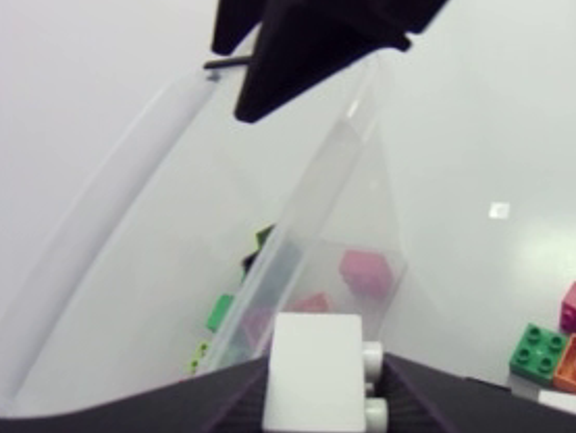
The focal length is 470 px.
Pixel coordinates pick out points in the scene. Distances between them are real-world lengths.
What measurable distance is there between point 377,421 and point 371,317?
0.804ft

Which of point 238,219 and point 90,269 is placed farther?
point 238,219

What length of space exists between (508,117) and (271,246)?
33.8 centimetres

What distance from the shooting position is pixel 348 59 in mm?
187

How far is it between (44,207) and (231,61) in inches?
13.65

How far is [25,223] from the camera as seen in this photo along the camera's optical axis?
507mm

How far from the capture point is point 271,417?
7.9 cm

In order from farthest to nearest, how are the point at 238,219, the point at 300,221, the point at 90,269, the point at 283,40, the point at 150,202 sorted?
the point at 238,219 → the point at 150,202 → the point at 90,269 → the point at 300,221 → the point at 283,40

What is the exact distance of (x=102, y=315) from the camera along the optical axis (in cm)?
31.3

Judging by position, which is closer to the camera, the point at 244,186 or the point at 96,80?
the point at 244,186

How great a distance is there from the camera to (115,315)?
0.321 m

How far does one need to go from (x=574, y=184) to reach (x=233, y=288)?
31.0cm

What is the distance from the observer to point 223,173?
0.397 metres

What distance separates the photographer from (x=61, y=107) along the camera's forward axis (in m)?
0.533

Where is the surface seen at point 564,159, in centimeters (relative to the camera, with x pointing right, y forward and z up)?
(24.2, 36.2, 5.3)

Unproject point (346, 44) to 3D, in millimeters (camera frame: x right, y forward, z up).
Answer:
(23, 181, 70)

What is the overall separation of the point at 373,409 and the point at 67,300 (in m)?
0.269

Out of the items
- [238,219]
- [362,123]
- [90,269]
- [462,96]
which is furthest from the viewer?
[462,96]

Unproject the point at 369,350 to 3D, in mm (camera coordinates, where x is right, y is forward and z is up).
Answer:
(16, 92, -27)

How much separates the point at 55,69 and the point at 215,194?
0.310 m

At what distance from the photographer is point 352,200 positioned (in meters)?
0.260

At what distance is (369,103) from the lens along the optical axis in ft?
0.774
